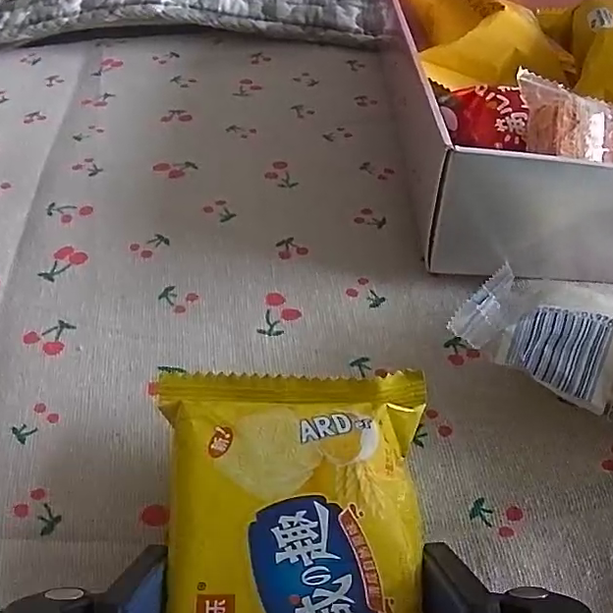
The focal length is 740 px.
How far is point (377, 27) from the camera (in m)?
0.349
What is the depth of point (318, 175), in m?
0.275
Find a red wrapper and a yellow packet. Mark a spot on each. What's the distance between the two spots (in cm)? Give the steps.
Red wrapper: pixel (480, 116), depth ≈ 23.9 cm
Yellow packet: pixel (295, 550), depth ≈ 13.5 cm
Difference in the image plane ≈ 14.0 cm
Depth difference = 23.9 - 13.5 = 10.4 cm
Straight-line distance = sqrt(difference in the image plane^2 + depth difference^2) = sqrt(14.0^2 + 10.4^2) = 17.4 cm
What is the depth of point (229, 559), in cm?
13.4
